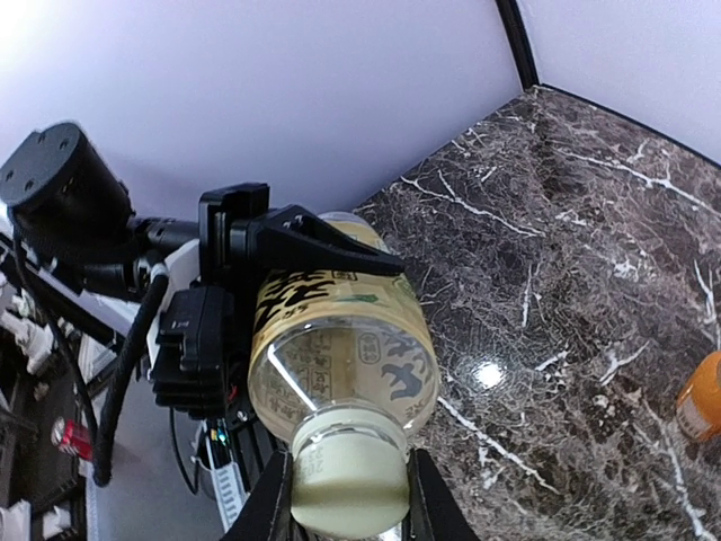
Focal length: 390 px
Input: between pixel <464, 511> and pixel <653, 53> which is further from camera
Use a full sentence.
Output: Between pixel <464, 511> and pixel <653, 53>, the more distant from the lens is pixel <653, 53>.
Input: between pixel <56, 507> and pixel <640, 70> which is further from camera
Use a full sentence.
Output: Between pixel <56, 507> and pixel <640, 70>, the more distant from the lens is pixel <56, 507>.
Input: between pixel <603, 338> and pixel <187, 149> which is further from camera
Use a full sentence.
Output: Between pixel <603, 338> and pixel <187, 149>, the more distant from the lens is pixel <187, 149>.
Input: i need the depth for pixel <392, 268>
(in cm) Use a full sentence.
Output: Along the camera's viewing axis, pixel <392, 268> is 16.1 cm out.
